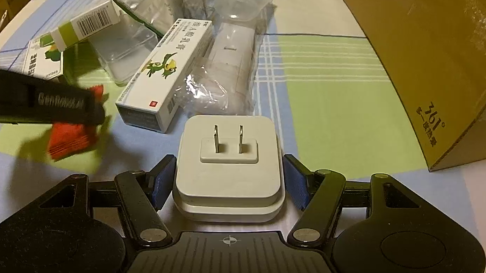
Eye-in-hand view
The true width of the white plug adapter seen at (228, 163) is 5.1 centimeters.
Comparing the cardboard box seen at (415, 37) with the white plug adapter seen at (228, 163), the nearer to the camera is the white plug adapter.
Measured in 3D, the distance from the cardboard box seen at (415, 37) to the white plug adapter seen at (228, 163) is 18.2 centimeters.
